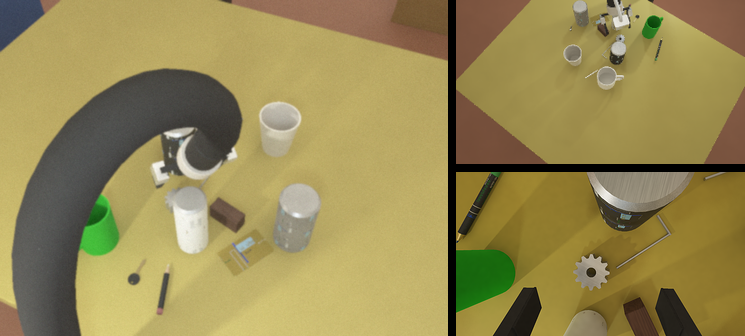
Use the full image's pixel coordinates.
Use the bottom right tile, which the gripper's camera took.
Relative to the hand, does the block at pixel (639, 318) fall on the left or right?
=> right
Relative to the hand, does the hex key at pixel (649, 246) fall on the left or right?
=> right
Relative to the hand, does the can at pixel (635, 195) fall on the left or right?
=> right
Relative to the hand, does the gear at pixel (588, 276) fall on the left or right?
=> left
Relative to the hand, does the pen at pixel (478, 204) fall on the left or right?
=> left
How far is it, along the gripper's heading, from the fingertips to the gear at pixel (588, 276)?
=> 0.068 m
